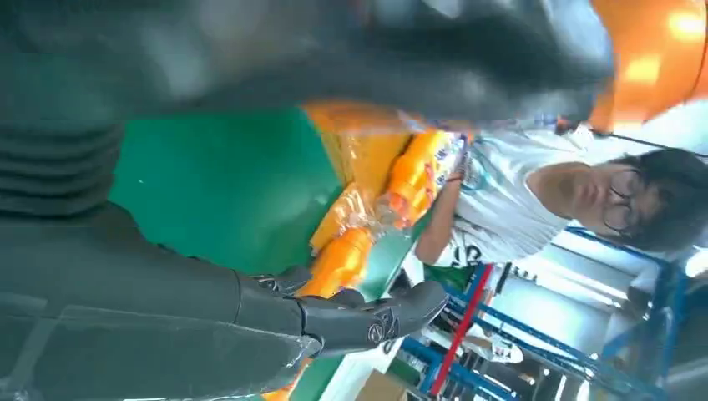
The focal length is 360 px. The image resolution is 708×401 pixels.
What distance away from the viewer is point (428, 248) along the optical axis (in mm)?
1009

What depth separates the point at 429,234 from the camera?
1010 millimetres

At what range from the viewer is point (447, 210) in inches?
39.54
